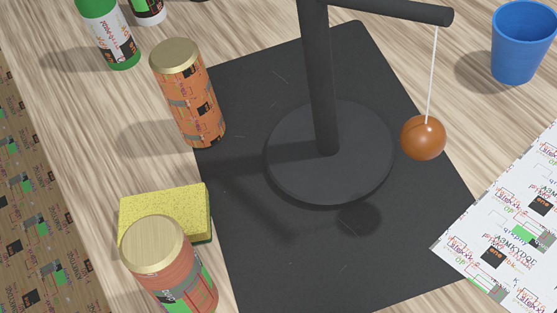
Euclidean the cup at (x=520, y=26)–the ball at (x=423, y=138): 27.6 cm
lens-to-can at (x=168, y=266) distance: 43.6 cm
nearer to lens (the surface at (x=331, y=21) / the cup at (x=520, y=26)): The cup at (x=520, y=26)
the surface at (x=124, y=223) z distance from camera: 58.8 cm
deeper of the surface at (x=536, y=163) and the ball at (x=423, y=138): The surface at (x=536, y=163)
